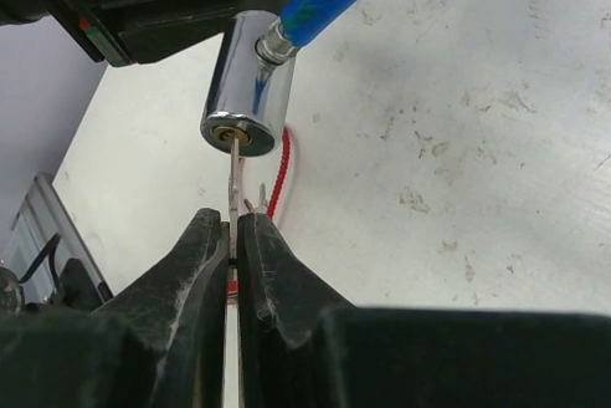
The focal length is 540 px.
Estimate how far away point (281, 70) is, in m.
0.167
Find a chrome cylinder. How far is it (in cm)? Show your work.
Position in the image: (245, 110)
Edges: (214, 73), (290, 92)
Apparent size = sqrt((290 - 214)^2 + (92 - 73)^2) = 78 px
Real size ≈ 2.4 cm
Distance from the camera = focal length * real size / apparent size = 540 * 2.4 / 78 = 16.6 cm
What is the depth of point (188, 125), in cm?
50.0
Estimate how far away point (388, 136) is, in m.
0.333
